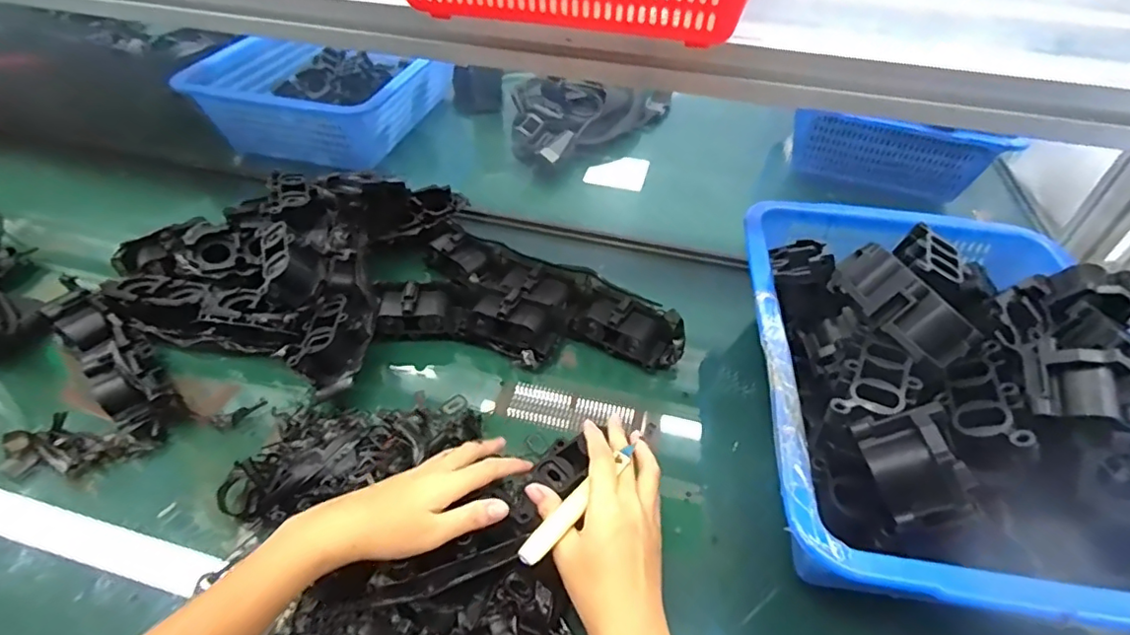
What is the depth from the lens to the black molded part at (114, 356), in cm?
53.5
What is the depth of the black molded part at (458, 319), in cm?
58.5
